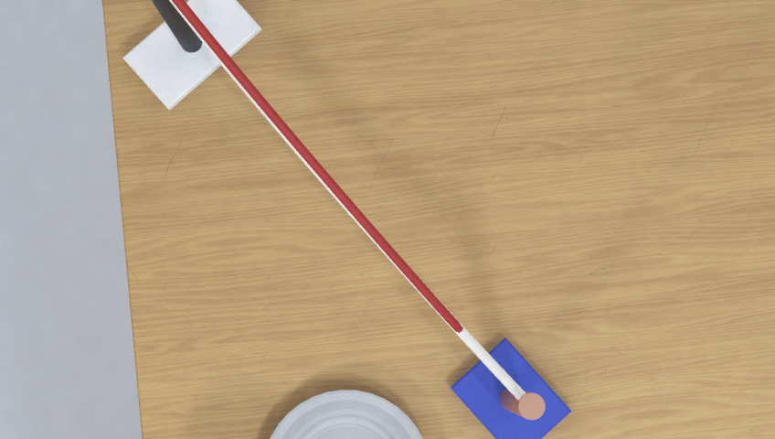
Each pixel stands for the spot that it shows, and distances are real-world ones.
**Question:** How far do you reckon the spot at 701,401 is from the spot at 100,58?
**Answer:** Somewhere around 133 centimeters.

**Question:** How far do you reckon the spot at 527,423 is from the spot at 408,432?
**Answer:** Somewhere around 12 centimeters.

**Question:** How far do you reckon the spot at 265,255 is from the spot at 735,219?
**Answer:** Somewhere around 47 centimeters.

**Question:** Depth estimate for the spot at 527,423, please.
**Answer:** Its depth is about 138 centimeters.

